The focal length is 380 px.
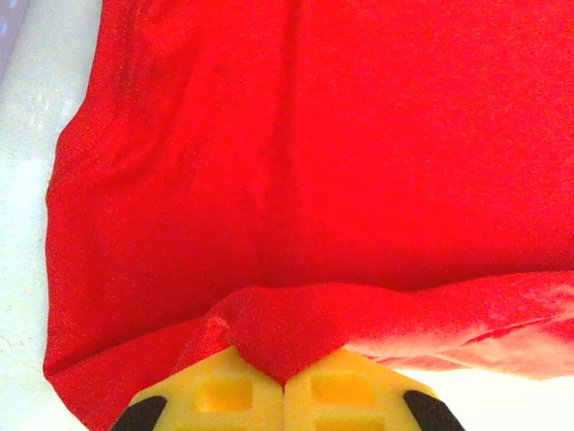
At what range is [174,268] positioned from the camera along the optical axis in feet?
0.715

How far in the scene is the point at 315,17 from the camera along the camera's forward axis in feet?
0.795

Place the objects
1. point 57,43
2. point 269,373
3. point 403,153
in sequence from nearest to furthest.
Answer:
point 269,373, point 57,43, point 403,153

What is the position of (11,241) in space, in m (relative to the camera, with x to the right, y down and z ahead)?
(-0.146, 0.014, 0.197)

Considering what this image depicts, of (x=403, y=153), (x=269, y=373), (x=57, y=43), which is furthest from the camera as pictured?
(x=403, y=153)

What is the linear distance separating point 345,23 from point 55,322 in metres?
0.249

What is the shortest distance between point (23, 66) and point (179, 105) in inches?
3.21

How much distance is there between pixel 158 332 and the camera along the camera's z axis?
0.674 ft

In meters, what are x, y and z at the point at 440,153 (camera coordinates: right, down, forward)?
(0.107, -0.043, 0.266)

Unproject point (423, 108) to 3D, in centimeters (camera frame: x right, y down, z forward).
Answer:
(9.4, -7.4, 26.4)

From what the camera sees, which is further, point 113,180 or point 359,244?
point 359,244

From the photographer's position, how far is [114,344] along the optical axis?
0.678ft

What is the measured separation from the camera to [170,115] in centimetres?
21.7

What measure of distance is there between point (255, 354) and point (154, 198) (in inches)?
6.27

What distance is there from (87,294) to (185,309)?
53 mm

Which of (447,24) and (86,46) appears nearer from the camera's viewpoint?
(86,46)

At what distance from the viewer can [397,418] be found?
57 millimetres

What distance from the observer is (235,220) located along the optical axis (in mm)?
230

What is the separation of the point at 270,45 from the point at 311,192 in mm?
95

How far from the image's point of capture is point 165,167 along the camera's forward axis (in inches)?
8.57

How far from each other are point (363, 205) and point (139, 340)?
15.5 cm

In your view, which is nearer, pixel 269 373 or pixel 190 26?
pixel 269 373

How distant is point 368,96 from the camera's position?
25.3 cm
